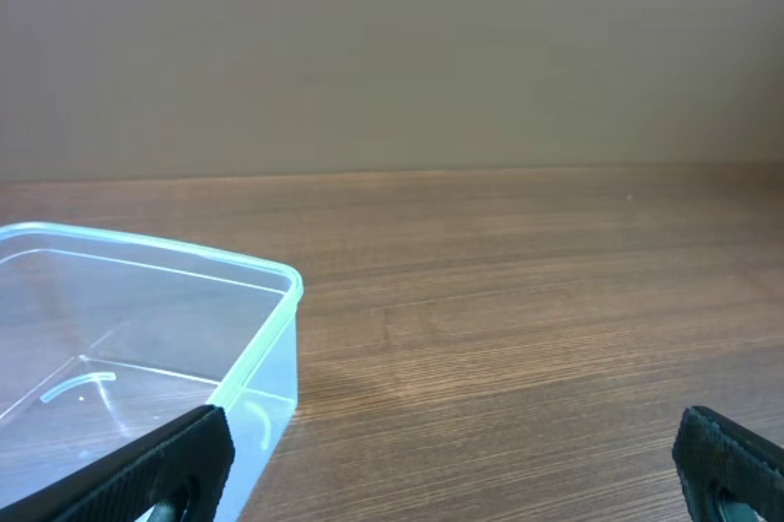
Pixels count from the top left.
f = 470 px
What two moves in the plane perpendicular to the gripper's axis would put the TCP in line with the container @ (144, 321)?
Go 19.3 cm to the left and 8.8 cm down.
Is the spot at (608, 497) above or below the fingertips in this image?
The spot at (608, 497) appears below the fingertips in the image.
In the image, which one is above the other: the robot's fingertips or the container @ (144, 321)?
In the image, the container @ (144, 321) is above the robot's fingertips.
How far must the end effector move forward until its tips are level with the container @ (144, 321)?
Estimated 17.2 cm.
